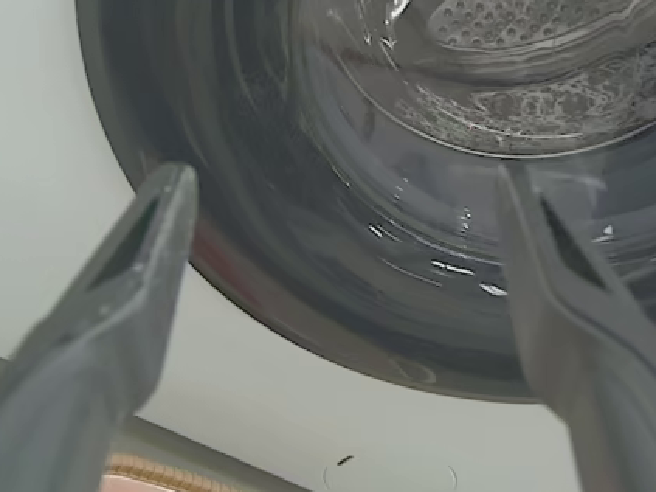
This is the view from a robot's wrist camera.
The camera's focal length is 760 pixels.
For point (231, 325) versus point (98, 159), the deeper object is point (231, 325).
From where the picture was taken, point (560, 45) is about 42.4 centimetres away.
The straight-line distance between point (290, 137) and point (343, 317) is 11.8 centimetres.
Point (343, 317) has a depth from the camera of 46.7 centimetres.
